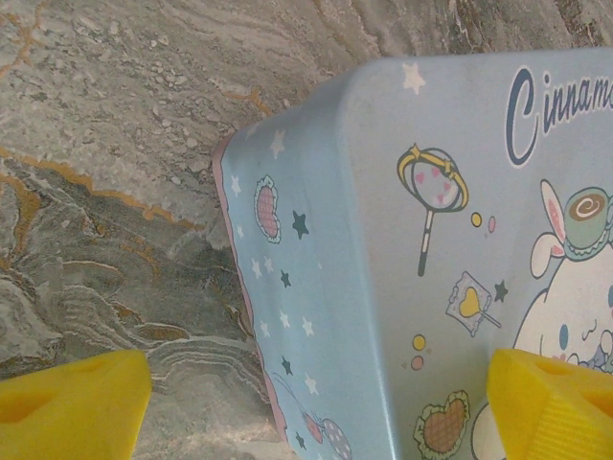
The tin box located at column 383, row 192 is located 5.0 centimeters from the end effector's fingertips.
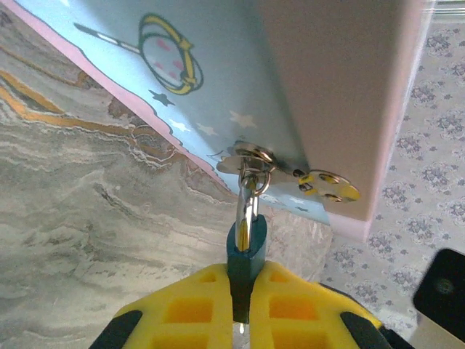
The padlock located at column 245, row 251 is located 2.0 centimeters from the end effector's fingertips.
